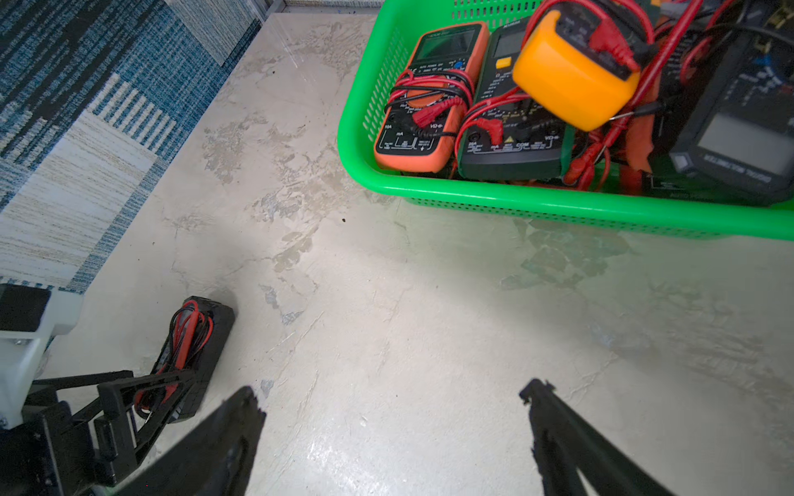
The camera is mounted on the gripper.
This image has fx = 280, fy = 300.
How far forward along the approach axis does the green basket at (558, 202) sit relative to the gripper's fingertips?
[A] 12 centimeters [B] 6 centimeters

A

how much do we translate the arm in the plane normal to the approach direction to target the green basket at (558, 202)
[A] right by 11 centimeters and down by 3 centimeters [B] left by 11 centimeters and up by 3 centimeters [C] left by 11 centimeters and down by 3 centimeters [D] right by 11 centimeters and up by 3 centimeters

D

